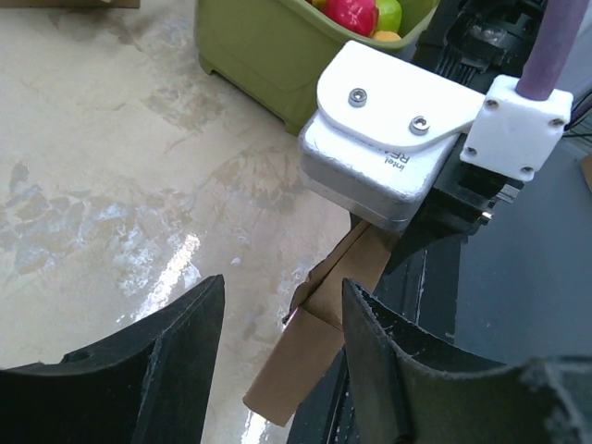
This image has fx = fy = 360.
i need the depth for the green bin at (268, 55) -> I'd say 40.9 centimetres.
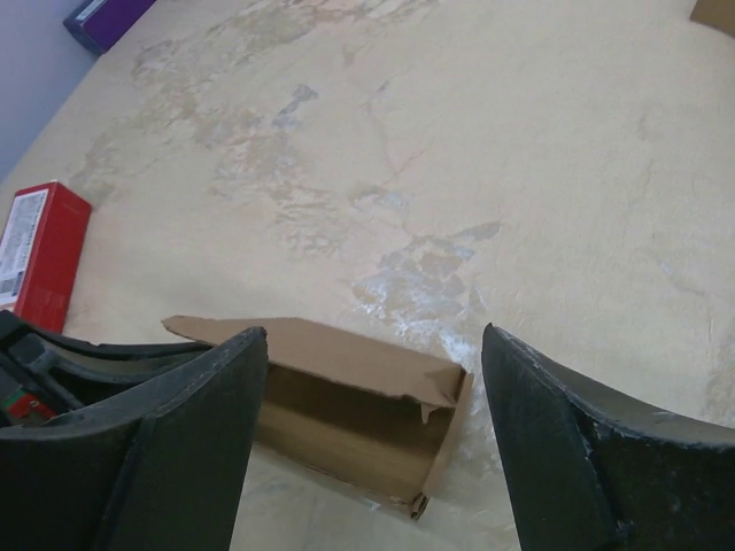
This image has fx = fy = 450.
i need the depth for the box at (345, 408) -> I'd say 29.1 centimetres.
